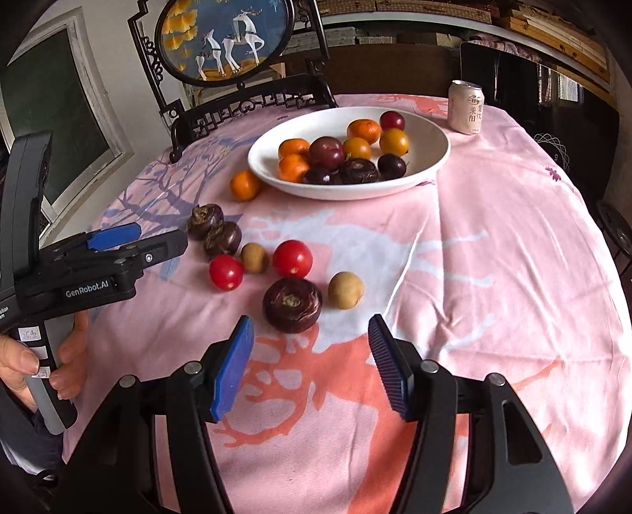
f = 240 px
What's nearer the camera in this picture, the point at <436, 80> or the point at <159, 222>?
the point at <159, 222>
Measure the straight-line distance from the point at <243, 281> to the point at <435, 237>. (in mm)
168 mm
Let me know the depth of the point at <270, 291>. (in mm)
165 mm
